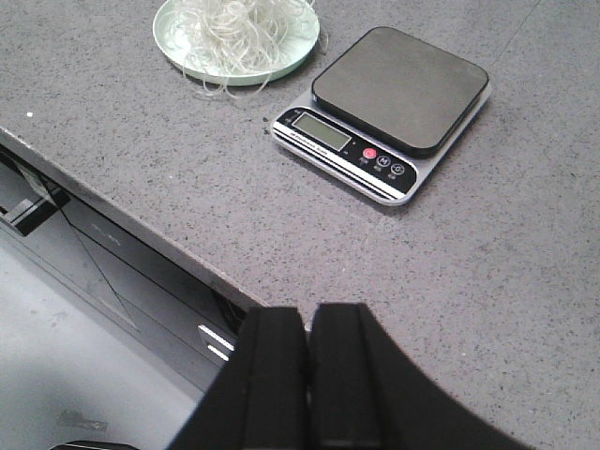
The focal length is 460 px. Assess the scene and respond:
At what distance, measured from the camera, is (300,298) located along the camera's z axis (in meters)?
0.354

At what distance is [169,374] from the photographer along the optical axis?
116.1 cm

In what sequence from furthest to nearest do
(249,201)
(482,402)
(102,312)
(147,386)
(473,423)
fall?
(102,312)
(147,386)
(249,201)
(482,402)
(473,423)

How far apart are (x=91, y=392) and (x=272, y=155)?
0.974 m

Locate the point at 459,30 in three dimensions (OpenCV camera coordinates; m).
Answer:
(0.198, -0.224, 0.568)

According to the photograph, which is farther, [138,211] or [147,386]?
[147,386]

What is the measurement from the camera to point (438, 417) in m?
0.070

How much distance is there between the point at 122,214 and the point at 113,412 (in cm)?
89.8

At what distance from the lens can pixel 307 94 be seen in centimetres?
45.5

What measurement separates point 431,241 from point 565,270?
0.356ft

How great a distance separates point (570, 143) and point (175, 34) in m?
0.432

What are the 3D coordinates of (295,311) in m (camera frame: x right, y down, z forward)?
(0.000, 0.022, 0.104)

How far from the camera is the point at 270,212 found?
39.9cm

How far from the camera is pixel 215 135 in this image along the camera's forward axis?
0.448m

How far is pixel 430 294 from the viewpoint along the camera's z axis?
0.361 meters

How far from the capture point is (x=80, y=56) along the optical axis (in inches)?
19.87

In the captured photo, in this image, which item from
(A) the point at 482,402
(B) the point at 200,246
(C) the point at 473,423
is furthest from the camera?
(B) the point at 200,246

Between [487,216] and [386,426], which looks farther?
[487,216]

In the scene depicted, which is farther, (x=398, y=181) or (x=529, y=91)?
(x=529, y=91)

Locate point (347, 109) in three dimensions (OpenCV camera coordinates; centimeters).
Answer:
(4.6, -9.7, 42.6)

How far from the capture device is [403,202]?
38.8 centimetres

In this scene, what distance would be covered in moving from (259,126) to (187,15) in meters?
0.163
